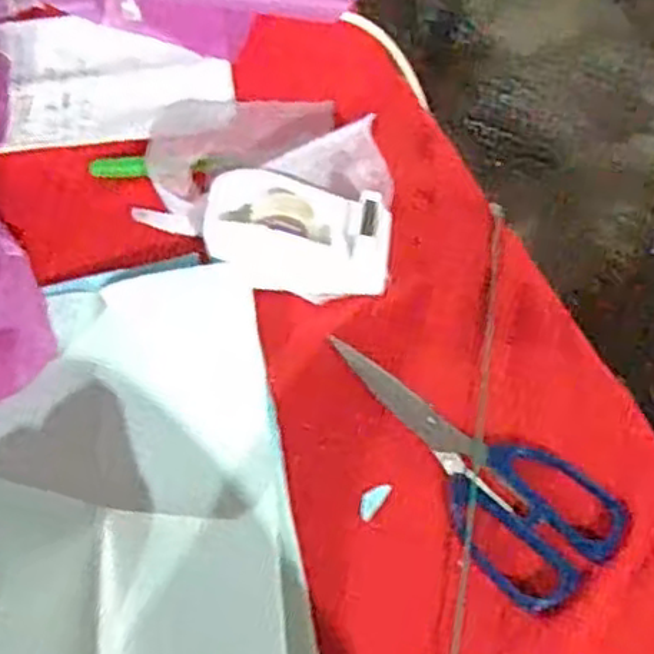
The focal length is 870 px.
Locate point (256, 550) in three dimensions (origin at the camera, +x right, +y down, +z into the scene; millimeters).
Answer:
(-34, 108, 415)

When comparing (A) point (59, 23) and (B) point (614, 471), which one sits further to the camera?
(A) point (59, 23)

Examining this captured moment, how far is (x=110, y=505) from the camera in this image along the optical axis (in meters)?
0.444

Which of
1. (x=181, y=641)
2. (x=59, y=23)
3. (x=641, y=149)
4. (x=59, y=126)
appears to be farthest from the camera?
(x=641, y=149)

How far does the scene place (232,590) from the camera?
16.05 inches

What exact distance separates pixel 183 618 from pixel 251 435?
9.5 cm

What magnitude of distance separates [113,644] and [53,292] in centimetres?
19.1

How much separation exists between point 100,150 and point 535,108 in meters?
0.944

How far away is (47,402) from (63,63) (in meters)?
0.260

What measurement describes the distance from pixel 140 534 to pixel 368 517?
11.5 centimetres

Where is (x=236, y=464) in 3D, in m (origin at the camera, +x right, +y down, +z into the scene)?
(-0.046, 0.070, 0.438)

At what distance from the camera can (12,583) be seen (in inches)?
16.61

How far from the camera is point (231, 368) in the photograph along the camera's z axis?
462 millimetres

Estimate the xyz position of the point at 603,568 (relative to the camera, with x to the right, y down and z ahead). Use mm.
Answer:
(134, 117, 419)

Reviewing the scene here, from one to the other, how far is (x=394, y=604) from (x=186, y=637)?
10.0 centimetres

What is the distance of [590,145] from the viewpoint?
4.227 ft

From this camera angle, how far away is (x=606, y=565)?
420 millimetres

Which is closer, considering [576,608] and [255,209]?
[576,608]

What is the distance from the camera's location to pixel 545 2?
152.8 centimetres

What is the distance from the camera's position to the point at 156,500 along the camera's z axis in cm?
44.0

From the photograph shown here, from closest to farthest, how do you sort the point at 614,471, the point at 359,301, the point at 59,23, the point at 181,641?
1. the point at 181,641
2. the point at 614,471
3. the point at 359,301
4. the point at 59,23

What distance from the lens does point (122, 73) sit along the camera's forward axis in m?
0.593

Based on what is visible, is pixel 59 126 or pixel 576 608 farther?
pixel 59 126
